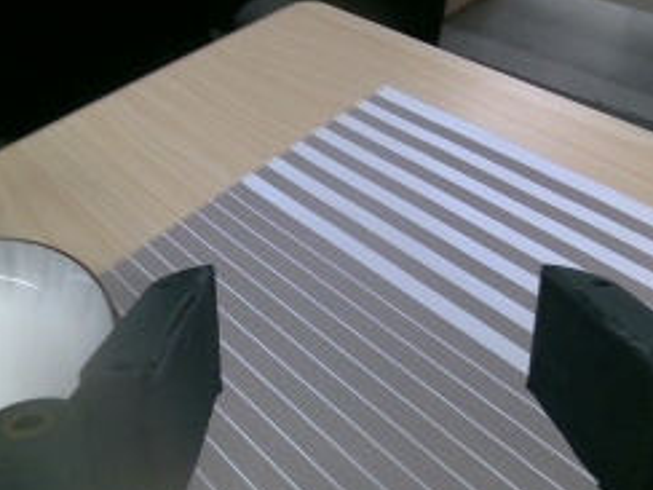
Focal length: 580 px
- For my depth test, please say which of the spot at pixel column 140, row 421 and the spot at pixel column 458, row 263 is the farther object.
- the spot at pixel column 458, row 263
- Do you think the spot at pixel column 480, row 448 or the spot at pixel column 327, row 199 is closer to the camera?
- the spot at pixel column 480, row 448
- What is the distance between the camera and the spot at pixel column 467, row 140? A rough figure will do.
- ~40 cm
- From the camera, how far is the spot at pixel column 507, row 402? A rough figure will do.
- ~27 cm
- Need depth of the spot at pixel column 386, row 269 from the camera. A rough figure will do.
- ~33 cm
